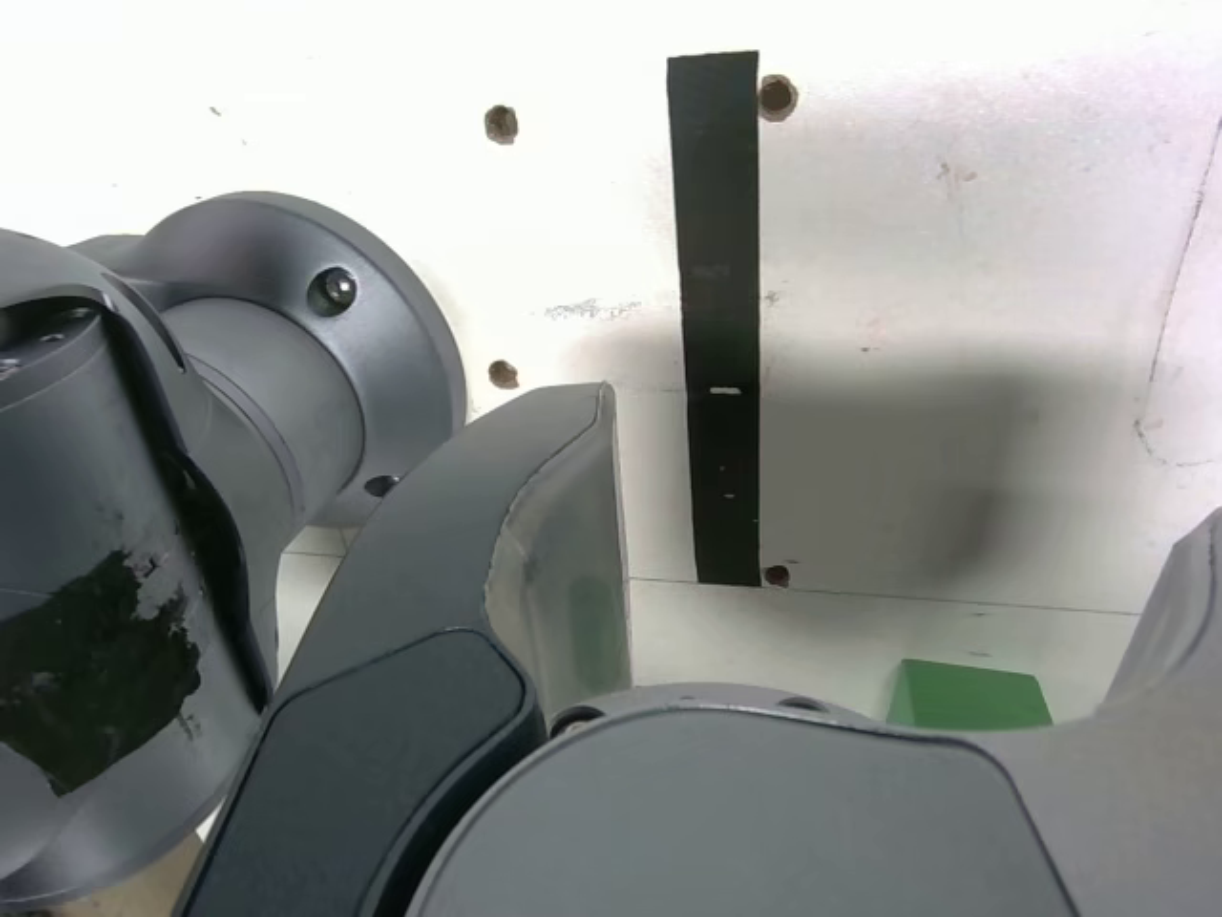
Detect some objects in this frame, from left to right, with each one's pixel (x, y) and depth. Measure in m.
1. black tape strip: [711, 98], 0.165 m
2. green block: [930, 696], 0.225 m

